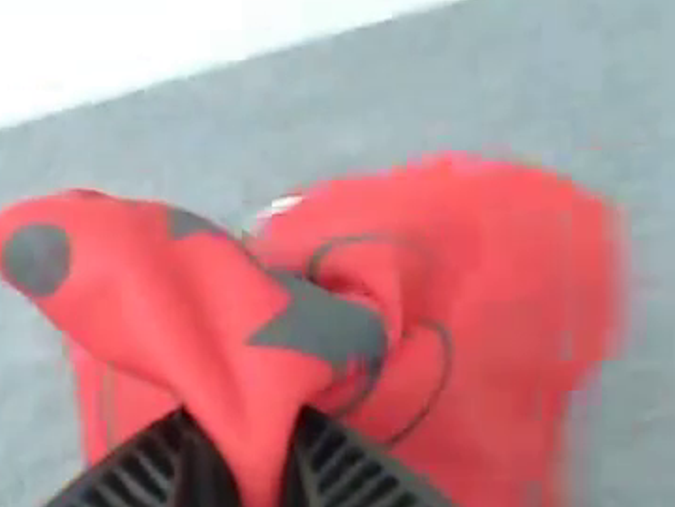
In this image, the depth of the surface at (44, 327) is roughly 39.5 cm.
The range from the camera to the surface at (638, 472) is 33.9 cm.
The range from the camera to the surface at (113, 14) is 42.6 cm.
The surface at (644, 98) appears at a camera distance of 43.4 cm.
From the look of it, the surface at (398, 113) is 44.2 cm from the camera.
The surface at (194, 57) is at a depth of 46.2 cm.
